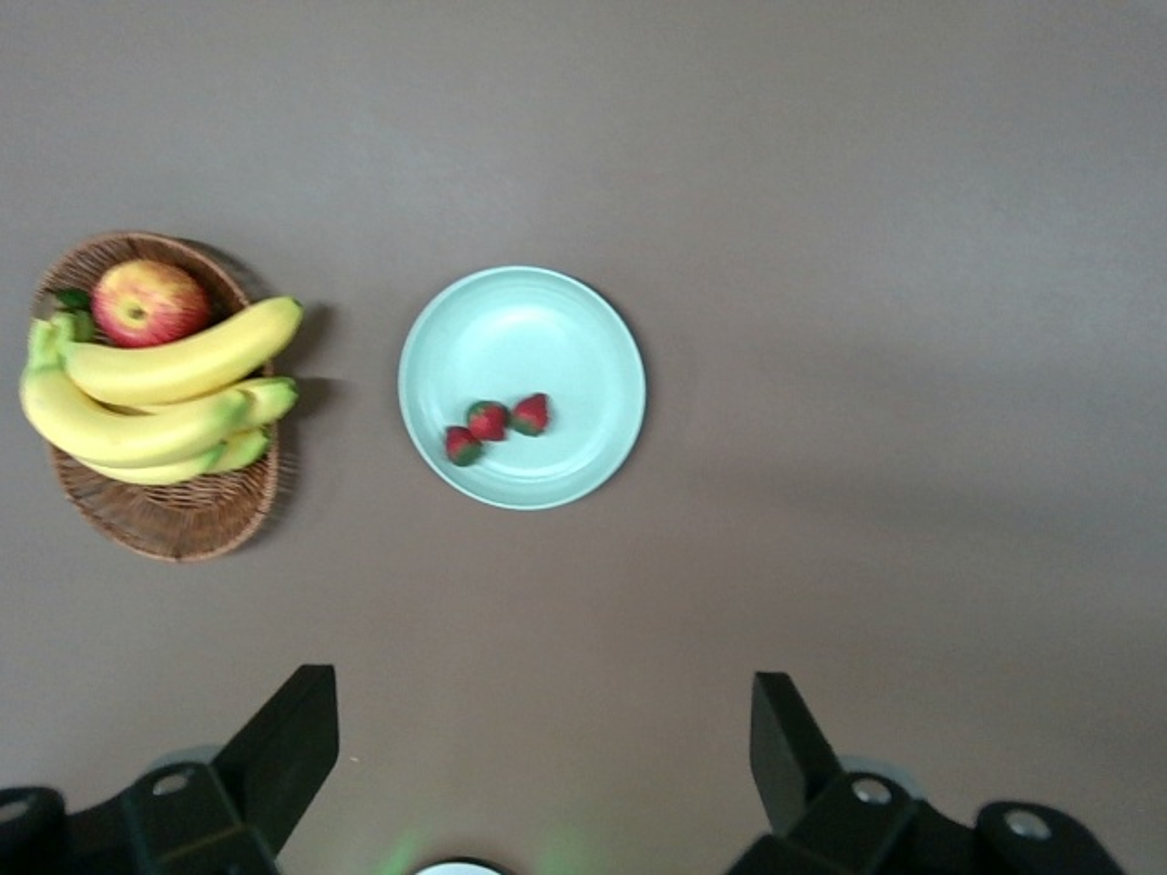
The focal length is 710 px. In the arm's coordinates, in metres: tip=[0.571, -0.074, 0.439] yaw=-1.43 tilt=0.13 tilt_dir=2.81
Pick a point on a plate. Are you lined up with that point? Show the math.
Plate: at (527, 338)
Spot straight below the gripper: (607, 414)
Offset right in the image ≈ -0.065 m
Offset up in the image ≈ 0.064 m
Image right, in the arm's axes = (cos(yaw), sin(yaw)) = (cos(-1.43), sin(-1.43)) = (0.140, -0.990)
Image up, in the arm's axes = (-sin(yaw), cos(yaw)) = (0.990, 0.140)
Move = offset right × image right + offset up × image up = -0.065 × (0.140, -0.990) + 0.064 × (0.990, 0.140) = (0.054, 0.073) m
New position = tip + move = (0.571, -0.074) + (0.054, 0.073) = (0.625, -0.001) m
Distance to move = √(0.054² + 0.073²) = 0.091 m
Lined up (within 0.02 m)? 0.091 ≥ 0.02, so no
